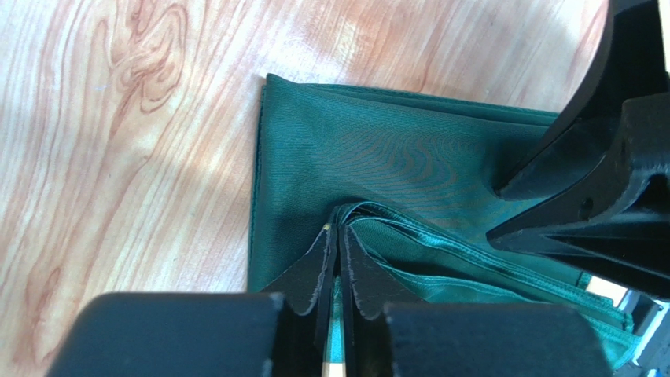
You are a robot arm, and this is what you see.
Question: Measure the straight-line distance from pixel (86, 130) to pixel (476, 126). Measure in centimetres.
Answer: It comes to 18.6 cm.

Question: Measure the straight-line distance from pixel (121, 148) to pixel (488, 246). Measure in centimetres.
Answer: It comes to 20.6 cm.

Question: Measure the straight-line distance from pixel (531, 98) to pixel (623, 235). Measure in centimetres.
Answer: It comes to 9.9 cm.

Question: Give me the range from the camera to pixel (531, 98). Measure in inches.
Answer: About 7.9 in from the camera.

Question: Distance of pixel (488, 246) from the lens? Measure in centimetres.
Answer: 21.2 cm or so.

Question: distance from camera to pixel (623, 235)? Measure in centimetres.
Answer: 13.3 cm from the camera.

